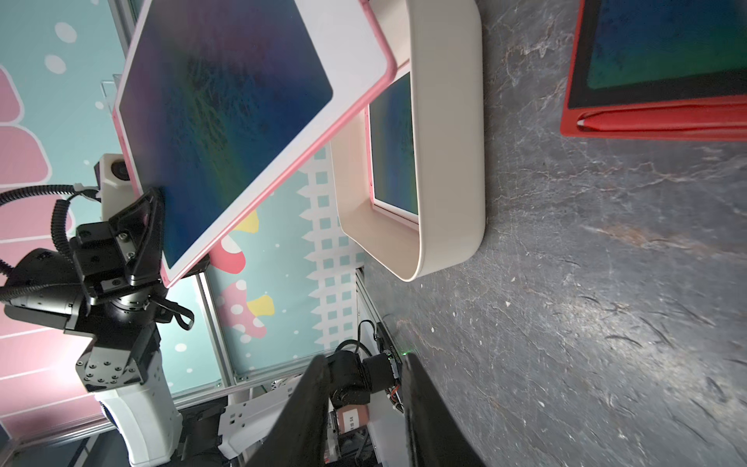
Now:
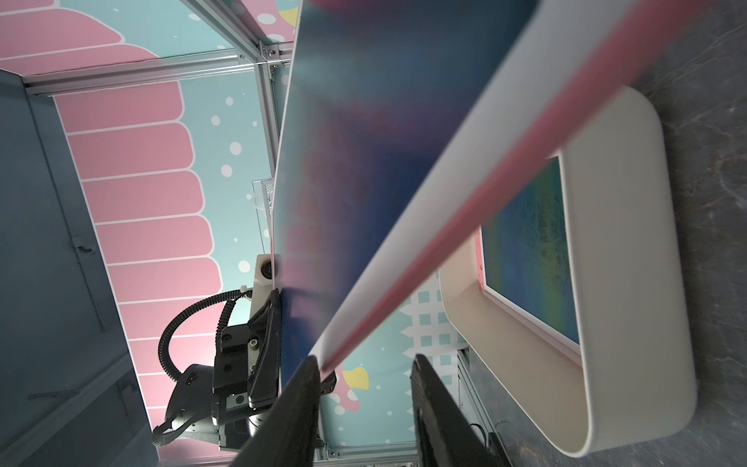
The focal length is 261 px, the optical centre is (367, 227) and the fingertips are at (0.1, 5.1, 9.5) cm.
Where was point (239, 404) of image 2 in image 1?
[117, 286]
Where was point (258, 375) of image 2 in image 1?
[141, 258]
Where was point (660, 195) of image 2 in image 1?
[475, 82]
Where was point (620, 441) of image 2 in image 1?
[439, 266]
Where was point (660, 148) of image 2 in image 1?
[479, 45]
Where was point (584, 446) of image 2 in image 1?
[415, 271]
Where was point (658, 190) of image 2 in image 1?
[474, 78]
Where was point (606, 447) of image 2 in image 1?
[430, 271]
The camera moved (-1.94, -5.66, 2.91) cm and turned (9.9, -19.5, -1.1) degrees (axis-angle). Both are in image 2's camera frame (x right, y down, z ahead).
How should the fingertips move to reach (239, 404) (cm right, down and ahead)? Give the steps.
Match in image 1: (117, 286)
Lens distortion: small, but non-square pixels can throw off triangulation
Depth: about 23.0 cm
Right of the camera: about -11.2 cm
Down from the camera: about 14.6 cm
Offset = (right, down, depth) - fingertips = (-11.2, 14.6, 23.0) - (0.1, 5.1, 9.5) = (-11.3, 9.5, 13.5) cm
Between the fingers? no
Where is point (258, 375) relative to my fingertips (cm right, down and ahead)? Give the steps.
Match in image 1: (141, 258)
Lens distortion: small, but non-square pixels can throw off triangulation
Depth: about 20.5 cm
Right of the camera: about -8.5 cm
Down from the camera: about 10.9 cm
Offset = (right, down, depth) - fingertips = (-8.5, 10.9, 20.5) - (0.1, 5.1, 9.5) = (-8.6, 5.8, 11.0) cm
Between the fingers? no
